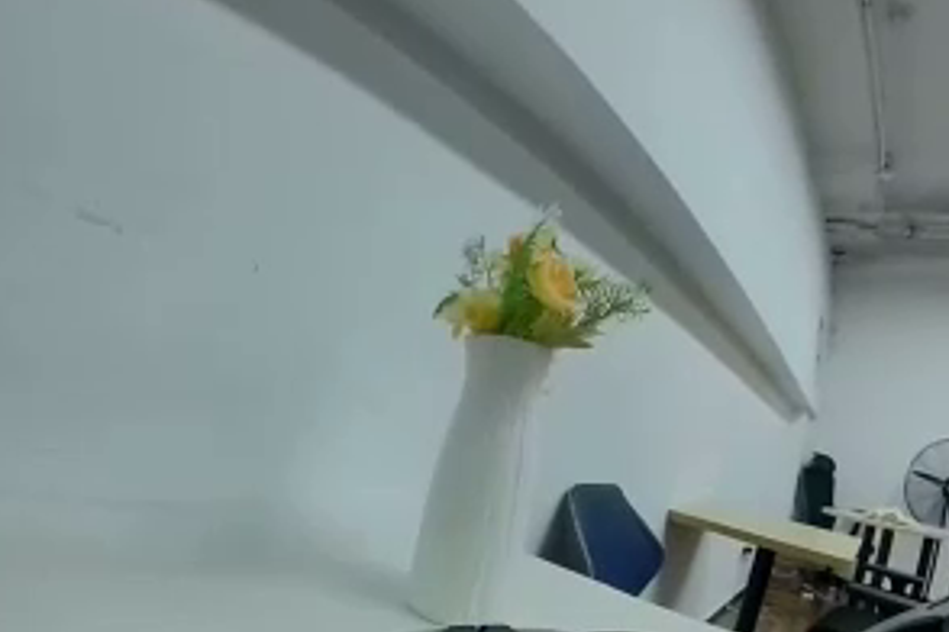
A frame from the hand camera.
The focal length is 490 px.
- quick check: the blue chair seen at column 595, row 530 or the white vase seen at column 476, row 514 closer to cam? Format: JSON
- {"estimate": "white vase"}
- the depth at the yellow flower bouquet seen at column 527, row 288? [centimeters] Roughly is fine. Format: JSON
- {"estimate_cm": 36}
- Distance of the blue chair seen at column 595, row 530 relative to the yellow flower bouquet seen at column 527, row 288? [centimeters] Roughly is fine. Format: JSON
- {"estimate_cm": 84}
